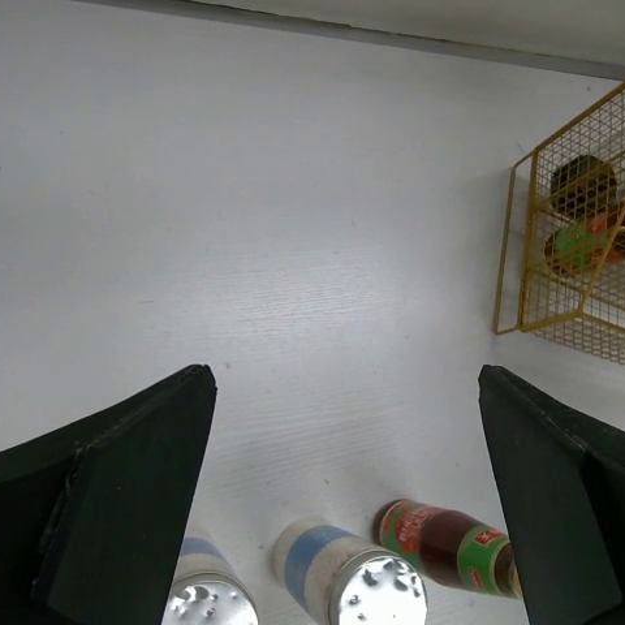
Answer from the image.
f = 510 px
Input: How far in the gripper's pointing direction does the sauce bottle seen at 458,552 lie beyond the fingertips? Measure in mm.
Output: I'd say 11mm.
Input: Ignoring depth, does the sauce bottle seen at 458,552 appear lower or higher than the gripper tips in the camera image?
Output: The sauce bottle seen at 458,552 is lower in the camera image.
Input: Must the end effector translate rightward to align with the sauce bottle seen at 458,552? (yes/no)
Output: Yes.
